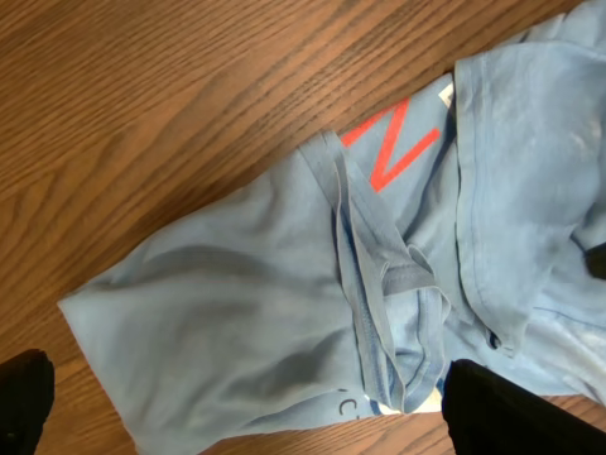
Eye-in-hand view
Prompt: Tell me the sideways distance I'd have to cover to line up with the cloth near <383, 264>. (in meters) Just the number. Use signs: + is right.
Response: 0.085

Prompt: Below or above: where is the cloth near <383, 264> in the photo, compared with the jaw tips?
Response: above

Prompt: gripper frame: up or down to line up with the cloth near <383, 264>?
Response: down

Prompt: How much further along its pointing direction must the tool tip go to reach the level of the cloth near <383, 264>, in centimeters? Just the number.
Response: 15.7

